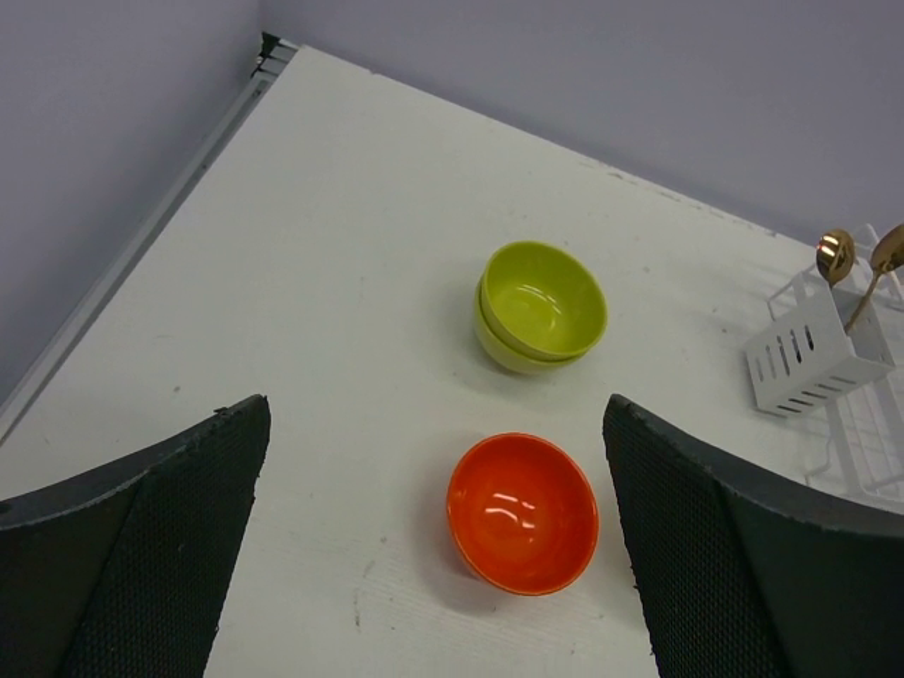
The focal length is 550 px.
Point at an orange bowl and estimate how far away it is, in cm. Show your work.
Pixel: (523, 512)
Edge pixels: (522, 434), (522, 595)
Size in the image = 595 - 434 = 161 px
Real size ≈ 10.9 cm
Distance from the camera = focal length * real size / size in the image = 550 * 10.9 / 161 = 37.2 cm
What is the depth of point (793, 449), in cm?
54.8
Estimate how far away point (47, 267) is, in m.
0.421
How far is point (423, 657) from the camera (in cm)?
36.5
